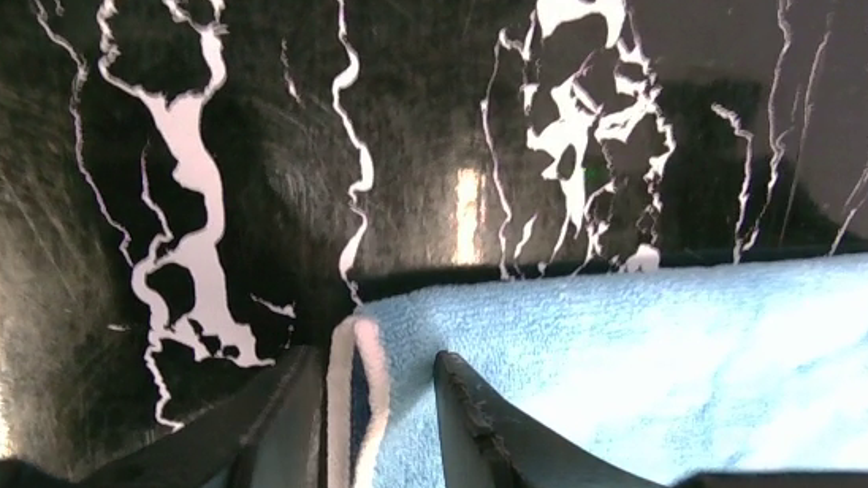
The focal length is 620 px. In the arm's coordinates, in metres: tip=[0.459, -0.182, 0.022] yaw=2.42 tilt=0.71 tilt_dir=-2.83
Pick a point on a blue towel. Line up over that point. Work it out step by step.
Blue towel: at (675, 373)
Spot straight below the gripper: (373, 367)
Error right in the image ≈ 0.104 m
Error up in the image ≈ -0.019 m
Image right, in the arm's axes = (cos(yaw), sin(yaw)) = (cos(2.42), sin(2.42)) = (-0.751, 0.661)
Image up, in the arm's axes = (-sin(yaw), cos(yaw)) = (-0.661, -0.751)
Move = error right × image right + error up × image up = 0.104 × (-0.751, 0.661) + (-0.019) × (-0.661, -0.751) = (-0.066, 0.083) m
New position = tip + move = (0.459, -0.182) + (-0.066, 0.083) = (0.393, -0.099) m
Length of the move = √((-0.066)² + 0.083²) = 0.106 m
Already lined up (within 0.02 m)? 0.106 ≥ 0.02, so no
